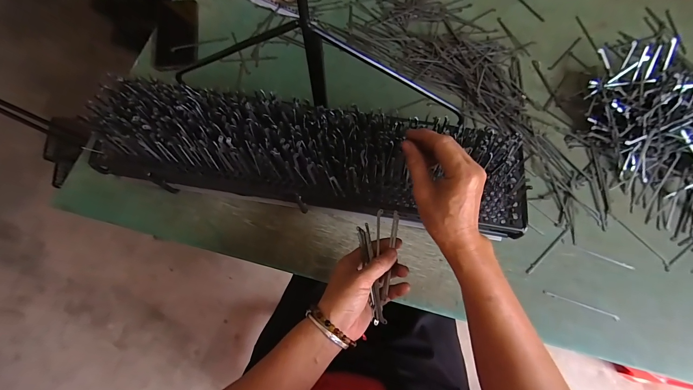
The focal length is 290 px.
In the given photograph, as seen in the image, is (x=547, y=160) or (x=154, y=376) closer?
(x=547, y=160)

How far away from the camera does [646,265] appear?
18.07 inches

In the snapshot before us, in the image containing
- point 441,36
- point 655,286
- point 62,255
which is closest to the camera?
point 655,286

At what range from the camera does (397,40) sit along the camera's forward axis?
0.591 meters

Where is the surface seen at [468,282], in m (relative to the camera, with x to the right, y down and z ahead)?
(0.120, 0.086, 0.291)

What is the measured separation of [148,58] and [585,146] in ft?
2.723

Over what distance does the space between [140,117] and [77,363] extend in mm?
1096

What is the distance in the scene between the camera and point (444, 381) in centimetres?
43.5

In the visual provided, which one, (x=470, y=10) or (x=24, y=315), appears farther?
(x=24, y=315)

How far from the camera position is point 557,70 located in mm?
570

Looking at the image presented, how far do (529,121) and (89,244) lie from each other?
1.387 metres

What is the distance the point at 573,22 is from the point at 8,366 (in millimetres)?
1862

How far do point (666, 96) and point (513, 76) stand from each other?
0.236m

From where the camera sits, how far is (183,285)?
100.9cm

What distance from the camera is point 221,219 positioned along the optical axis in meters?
0.473

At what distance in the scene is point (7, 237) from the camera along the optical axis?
1032 mm

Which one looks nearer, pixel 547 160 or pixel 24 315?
pixel 547 160

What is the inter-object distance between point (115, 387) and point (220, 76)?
1072 millimetres

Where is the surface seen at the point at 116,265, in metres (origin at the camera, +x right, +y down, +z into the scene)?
(-0.806, 0.246, 1.035)

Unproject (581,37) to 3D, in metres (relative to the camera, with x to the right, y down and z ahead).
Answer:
(0.477, -0.319, 0.597)

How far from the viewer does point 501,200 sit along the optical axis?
0.407 metres

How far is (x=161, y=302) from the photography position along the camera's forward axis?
3.254 feet

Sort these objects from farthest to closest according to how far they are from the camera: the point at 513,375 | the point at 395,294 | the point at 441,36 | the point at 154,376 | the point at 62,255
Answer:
the point at 62,255 → the point at 154,376 → the point at 441,36 → the point at 395,294 → the point at 513,375
